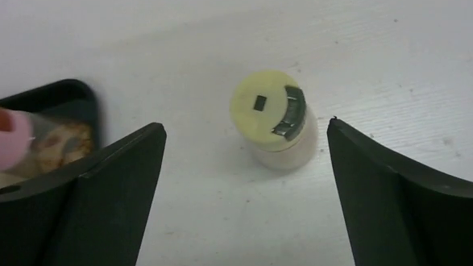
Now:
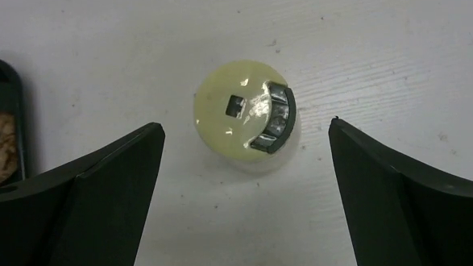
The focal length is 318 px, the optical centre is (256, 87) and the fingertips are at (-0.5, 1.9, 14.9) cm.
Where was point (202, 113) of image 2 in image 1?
[236, 108]
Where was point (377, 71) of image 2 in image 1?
[385, 85]
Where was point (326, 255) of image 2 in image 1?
[343, 246]
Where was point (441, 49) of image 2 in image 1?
[442, 65]
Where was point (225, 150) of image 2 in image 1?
[253, 136]
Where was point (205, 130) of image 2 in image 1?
[238, 122]
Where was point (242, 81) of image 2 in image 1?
[266, 85]
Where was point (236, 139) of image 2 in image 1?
[261, 127]
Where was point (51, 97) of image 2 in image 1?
[117, 111]
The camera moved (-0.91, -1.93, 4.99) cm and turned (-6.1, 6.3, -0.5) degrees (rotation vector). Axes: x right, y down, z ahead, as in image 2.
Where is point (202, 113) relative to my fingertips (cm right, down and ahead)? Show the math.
Same point in image 1: (236, 108)
Lens distortion: small
Corrected for the turn = (236, 108) rotated by (6.1, -6.3, 0.5) degrees = (200, 74)
Shift in y = 74 - 113 = -39 px
Pixels from centre = 74 - 87 = -13 px
Depth = (focal length · move down - pixels from centre · move ahead) / shift = (318 · (-1.93) - (-13) · 4.99) / (-39) = (-613.74 - (-64.87)) / (-39) = -548.87 / (-39) = 14.1 cm
Right of the camera = (x - centre x) · depth / focal length = (202 - 256) · 14.1 / 318 = -2.4 cm
Down from the camera = (y - centre y) · depth / focal length = (113 - 87) · 14.1 / 318 = 1.2 cm
Offset = (right, down, depth) - fingertips = (-2.4, 1.2, 14.1) - (-0.5, 1.9, 14.9) = (-1.9, -0.7, -0.8) cm
Between the fingers? maybe
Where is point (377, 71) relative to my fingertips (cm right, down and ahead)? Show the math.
Same point in image 1: (385, 85)
Lens distortion: small
Corrected for the turn = (385, 85) rotated by (6.1, -6.3, 0.5) degrees = (347, 53)
Shift in x = 347 - 377 = -30 px
Pixels from centre = 347 - 256 = 91 px
Depth = (focal length · move right - pixels from centre · move ahead) / shift = (318 · (-0.91) - 91 · 4.99) / (-30) = (-289.38 - 454.09) / (-30) = -743.47 / (-30) = 24.8 cm
Right of the camera = (x - centre x) · depth / focal length = (377 - 256) · 24.8 / 318 = 9.4 cm
Down from the camera = (y - centre y) · depth / focal length = (71 - 87) · 24.8 / 318 = -1.2 cm
Offset = (right, down, depth) - fingertips = (9.4, -1.2, 24.8) - (-0.5, 1.9, 14.9) = (9.9, -3.1, 9.9) cm
Between the fingers? no
